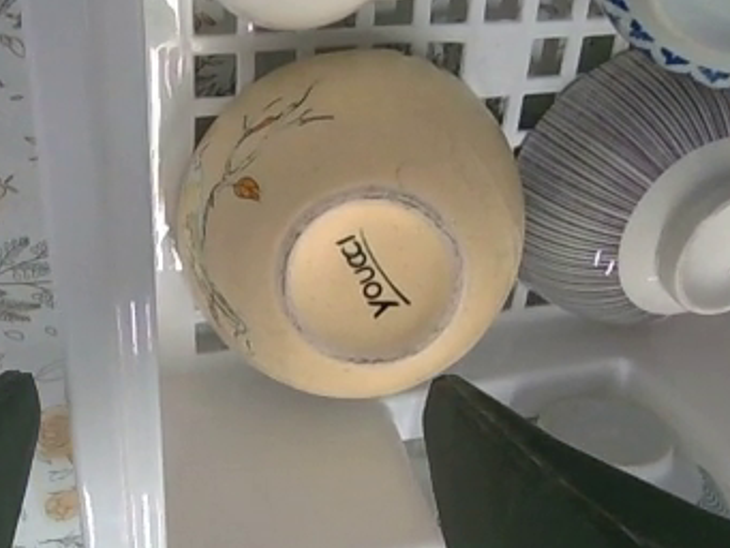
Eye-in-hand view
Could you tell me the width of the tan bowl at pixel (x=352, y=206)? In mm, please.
roughly 99 mm
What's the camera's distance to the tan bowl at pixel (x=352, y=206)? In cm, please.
roughly 21.1 cm
